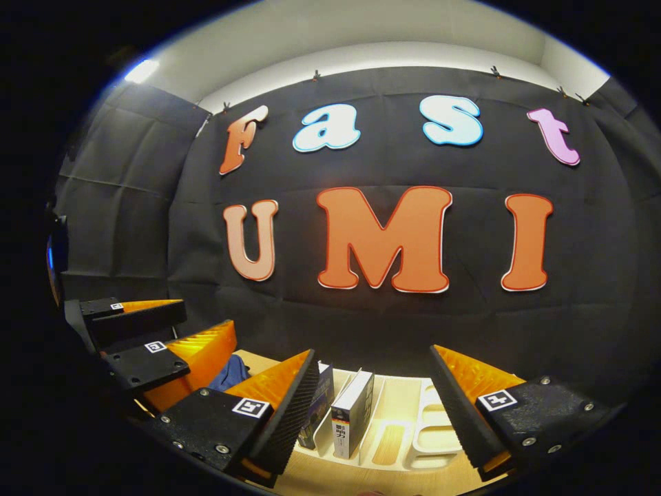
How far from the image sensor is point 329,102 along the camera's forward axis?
0.655 m

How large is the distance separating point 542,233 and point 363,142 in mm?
586

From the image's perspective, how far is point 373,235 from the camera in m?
0.554

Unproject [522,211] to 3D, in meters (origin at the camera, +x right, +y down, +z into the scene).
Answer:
(0.478, -0.112, 0.395)

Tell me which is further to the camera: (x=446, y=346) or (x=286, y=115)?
(x=286, y=115)

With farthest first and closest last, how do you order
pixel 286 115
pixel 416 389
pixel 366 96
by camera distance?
pixel 286 115, pixel 366 96, pixel 416 389

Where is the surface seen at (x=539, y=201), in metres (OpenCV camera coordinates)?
(0.533, -0.148, 0.370)

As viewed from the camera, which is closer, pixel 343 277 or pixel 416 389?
pixel 416 389

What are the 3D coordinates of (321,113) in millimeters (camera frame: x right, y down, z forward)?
(-54, -551, 664)

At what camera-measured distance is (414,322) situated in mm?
546

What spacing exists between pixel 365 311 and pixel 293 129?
0.748m

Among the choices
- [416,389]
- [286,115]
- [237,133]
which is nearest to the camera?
[416,389]

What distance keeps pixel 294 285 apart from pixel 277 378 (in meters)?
0.585

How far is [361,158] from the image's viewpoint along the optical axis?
1.906 feet

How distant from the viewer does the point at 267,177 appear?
2.371 feet

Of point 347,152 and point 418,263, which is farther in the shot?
point 347,152

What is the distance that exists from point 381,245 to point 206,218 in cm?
75.6

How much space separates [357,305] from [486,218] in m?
0.439

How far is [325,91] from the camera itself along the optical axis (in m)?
0.670

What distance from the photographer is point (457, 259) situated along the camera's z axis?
476mm

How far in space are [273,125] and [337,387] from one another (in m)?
1.009

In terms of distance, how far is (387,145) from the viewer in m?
0.549

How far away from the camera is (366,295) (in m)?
0.587
